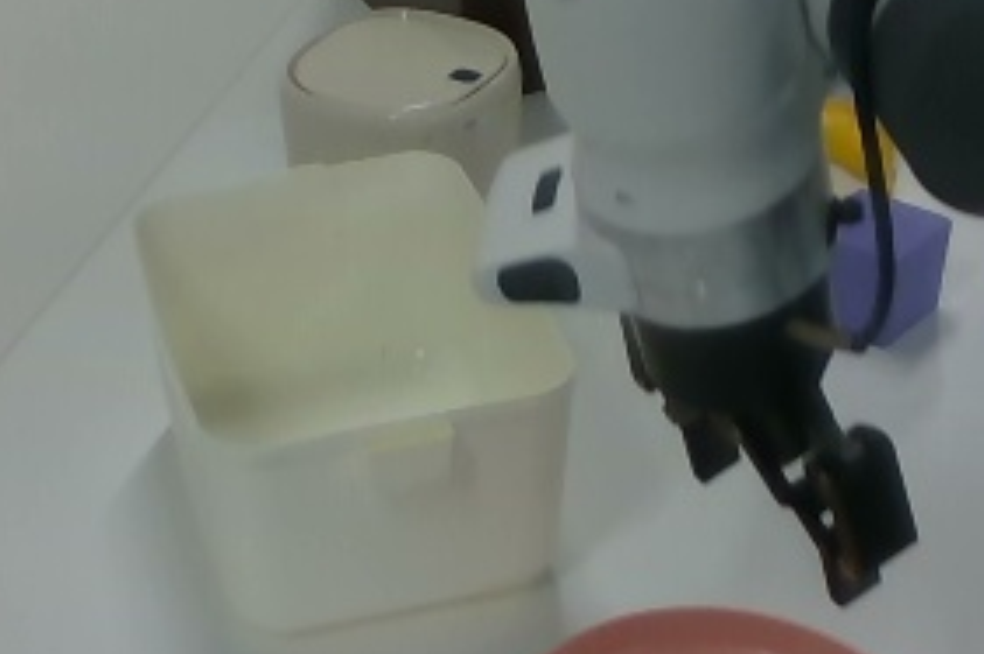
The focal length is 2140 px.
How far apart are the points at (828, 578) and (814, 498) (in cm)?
4.5
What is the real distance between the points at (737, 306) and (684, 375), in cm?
5.2
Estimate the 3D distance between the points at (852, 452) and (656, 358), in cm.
7.9
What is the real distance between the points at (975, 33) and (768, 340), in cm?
18.0
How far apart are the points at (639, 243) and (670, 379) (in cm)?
8.3
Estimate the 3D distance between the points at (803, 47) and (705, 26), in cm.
6.0
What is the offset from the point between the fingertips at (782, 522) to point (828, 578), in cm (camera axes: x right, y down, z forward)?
0.8, 2.0, -4.7
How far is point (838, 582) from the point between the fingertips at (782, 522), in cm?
5.2
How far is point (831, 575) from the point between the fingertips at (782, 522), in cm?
5.5
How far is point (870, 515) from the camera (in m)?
0.797
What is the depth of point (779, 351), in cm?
77.4
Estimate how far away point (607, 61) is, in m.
0.672
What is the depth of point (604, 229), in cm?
74.3
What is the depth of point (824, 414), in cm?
80.2
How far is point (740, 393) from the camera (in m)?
0.786
